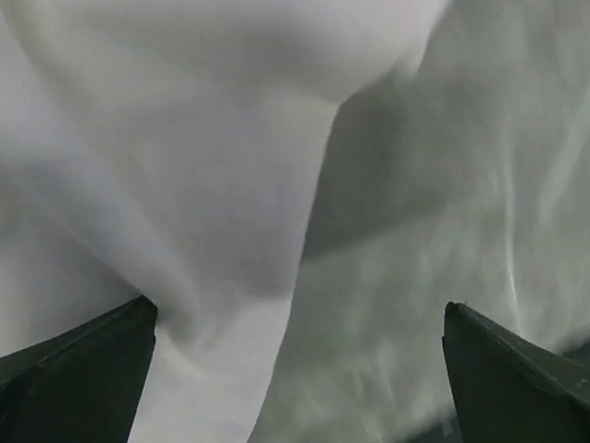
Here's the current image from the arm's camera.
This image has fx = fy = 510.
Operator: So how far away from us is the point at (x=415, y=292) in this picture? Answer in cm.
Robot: That's 20.0cm.
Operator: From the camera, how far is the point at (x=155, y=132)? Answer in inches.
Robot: Its depth is about 5.4in.
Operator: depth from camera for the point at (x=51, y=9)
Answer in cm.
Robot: Roughly 11.1cm from the viewpoint.
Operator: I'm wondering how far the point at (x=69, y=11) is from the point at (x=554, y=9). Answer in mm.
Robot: It's about 146mm.
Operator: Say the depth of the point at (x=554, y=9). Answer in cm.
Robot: About 16.5cm from the camera.
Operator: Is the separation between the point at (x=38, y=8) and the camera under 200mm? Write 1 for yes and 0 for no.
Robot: 1
